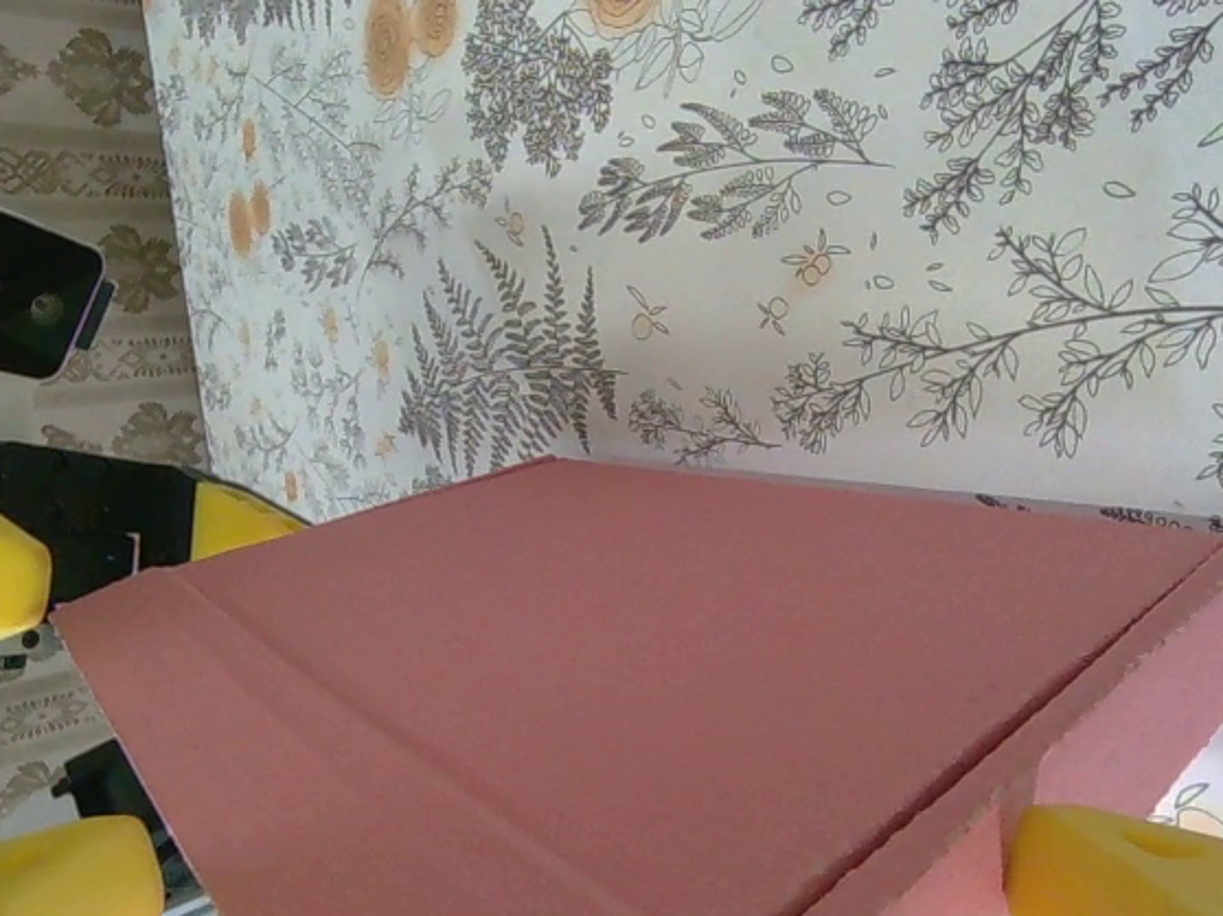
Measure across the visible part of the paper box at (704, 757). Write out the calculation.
Actual size ≈ 15.9 cm
Edge pixels: (132, 757), (1191, 757)
Apparent size = 1191 - 132 = 1059 px
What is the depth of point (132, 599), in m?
0.189
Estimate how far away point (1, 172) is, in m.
0.622
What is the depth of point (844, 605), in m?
0.132
